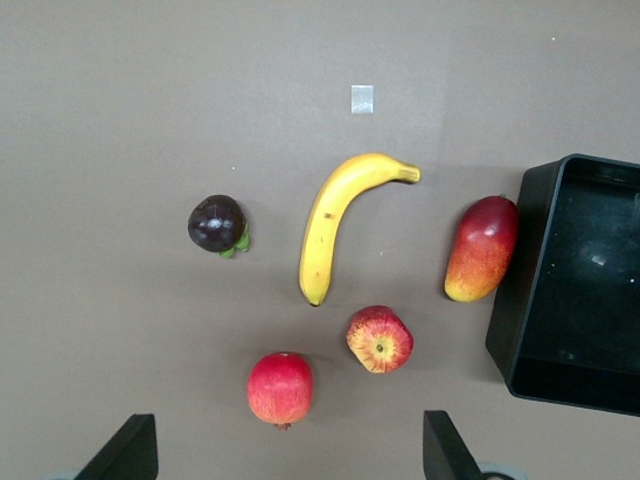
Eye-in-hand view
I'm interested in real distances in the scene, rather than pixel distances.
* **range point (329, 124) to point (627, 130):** 33.0 cm.
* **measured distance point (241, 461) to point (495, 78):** 54.5 cm.
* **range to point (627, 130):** 49.9 cm.
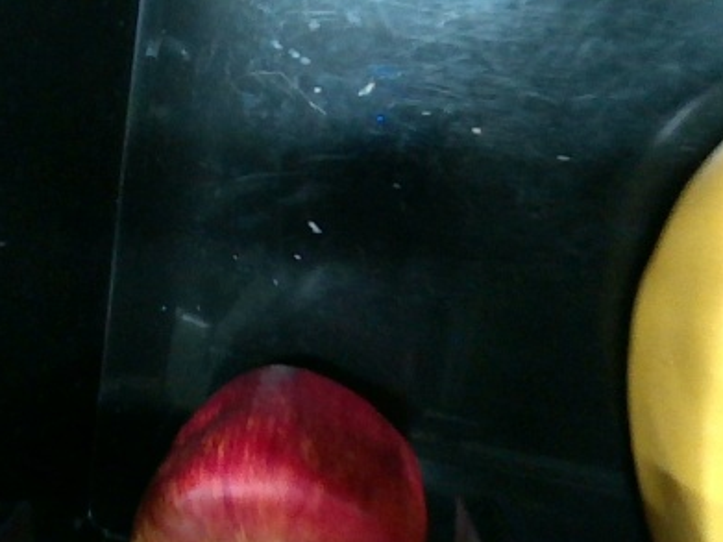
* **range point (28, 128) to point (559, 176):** 12.7 cm.
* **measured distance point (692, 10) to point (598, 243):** 6.0 cm.
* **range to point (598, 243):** 19.2 cm.
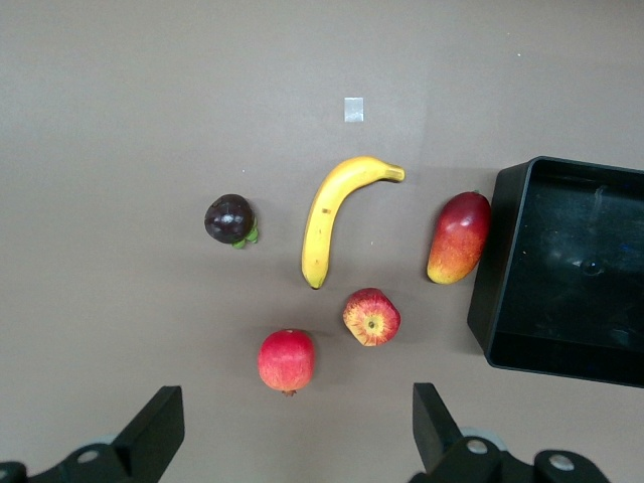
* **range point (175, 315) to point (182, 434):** 42.0 cm.
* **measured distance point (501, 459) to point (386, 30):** 49.8 cm.
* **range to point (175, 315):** 54.4 cm.
